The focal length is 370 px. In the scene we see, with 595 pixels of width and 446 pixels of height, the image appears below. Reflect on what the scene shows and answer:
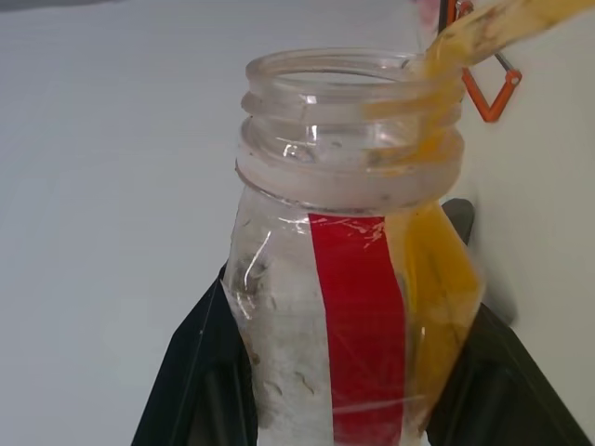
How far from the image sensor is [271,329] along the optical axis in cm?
6.7

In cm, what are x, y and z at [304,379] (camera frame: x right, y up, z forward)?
(0.1, -2.8, 6.7)

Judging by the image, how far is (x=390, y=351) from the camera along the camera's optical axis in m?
0.063

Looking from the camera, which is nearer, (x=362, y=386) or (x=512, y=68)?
(x=362, y=386)

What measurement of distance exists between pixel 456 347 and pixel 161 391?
0.050 metres

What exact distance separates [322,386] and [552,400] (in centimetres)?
3.9

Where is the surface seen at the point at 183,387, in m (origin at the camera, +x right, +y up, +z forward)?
(-0.018, -0.026, 0.058)

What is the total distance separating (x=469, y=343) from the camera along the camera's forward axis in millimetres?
63

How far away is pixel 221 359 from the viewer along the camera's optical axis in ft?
0.201

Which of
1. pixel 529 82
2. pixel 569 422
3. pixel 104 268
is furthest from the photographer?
pixel 104 268

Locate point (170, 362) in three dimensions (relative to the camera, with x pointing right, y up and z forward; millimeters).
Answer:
(-21, -23, 62)

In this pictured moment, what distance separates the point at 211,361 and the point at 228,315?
0.033ft

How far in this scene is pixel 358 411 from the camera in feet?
0.221

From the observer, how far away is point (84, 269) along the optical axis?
499 mm

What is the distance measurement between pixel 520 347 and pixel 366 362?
0.091 feet

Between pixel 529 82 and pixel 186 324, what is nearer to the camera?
pixel 186 324

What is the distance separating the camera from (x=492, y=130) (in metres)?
0.440

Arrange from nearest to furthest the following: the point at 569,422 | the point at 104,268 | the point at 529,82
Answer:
1. the point at 569,422
2. the point at 529,82
3. the point at 104,268

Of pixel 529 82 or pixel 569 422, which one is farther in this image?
pixel 529 82

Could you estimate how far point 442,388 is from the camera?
0.218 ft

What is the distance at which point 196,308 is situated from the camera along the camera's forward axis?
71 mm
